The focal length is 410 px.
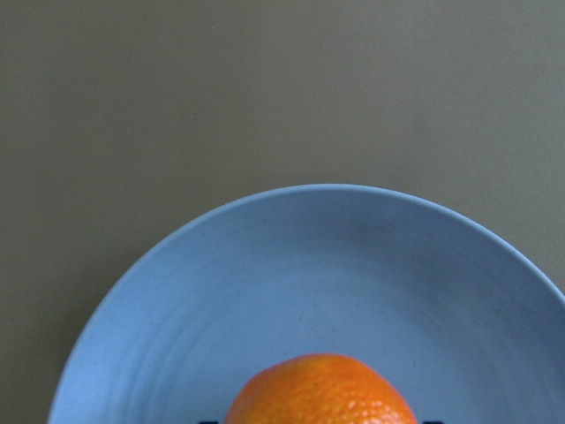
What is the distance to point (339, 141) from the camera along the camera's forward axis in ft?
0.67

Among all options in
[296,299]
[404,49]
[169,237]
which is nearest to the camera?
[169,237]

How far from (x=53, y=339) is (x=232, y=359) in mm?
91

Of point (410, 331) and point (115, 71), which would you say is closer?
point (410, 331)

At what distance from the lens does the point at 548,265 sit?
0.19 metres

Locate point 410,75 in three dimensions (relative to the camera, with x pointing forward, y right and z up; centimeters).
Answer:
(20.6, 6.4, 6.8)

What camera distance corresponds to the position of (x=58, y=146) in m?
0.21

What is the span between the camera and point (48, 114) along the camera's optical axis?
0.21 m

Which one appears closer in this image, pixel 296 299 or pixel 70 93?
pixel 296 299

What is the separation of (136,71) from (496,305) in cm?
20.7

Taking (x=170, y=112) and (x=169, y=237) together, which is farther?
(x=170, y=112)

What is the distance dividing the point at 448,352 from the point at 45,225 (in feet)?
0.67

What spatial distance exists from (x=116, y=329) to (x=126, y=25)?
15.8 cm

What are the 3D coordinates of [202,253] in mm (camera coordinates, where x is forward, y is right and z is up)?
(172, -34, -18)

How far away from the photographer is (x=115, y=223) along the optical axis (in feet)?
0.67

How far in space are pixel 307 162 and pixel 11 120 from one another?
158 mm

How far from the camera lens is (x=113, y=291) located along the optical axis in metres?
0.16

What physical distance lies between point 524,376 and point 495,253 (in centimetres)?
5.4

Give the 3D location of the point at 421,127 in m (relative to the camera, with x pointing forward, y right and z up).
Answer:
(0.202, 0.068, 0.041)

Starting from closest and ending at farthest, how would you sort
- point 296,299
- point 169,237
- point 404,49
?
point 169,237 → point 296,299 → point 404,49

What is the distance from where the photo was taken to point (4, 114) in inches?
8.51

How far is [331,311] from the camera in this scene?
0.604ft

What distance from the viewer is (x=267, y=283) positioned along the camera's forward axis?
0.19 meters
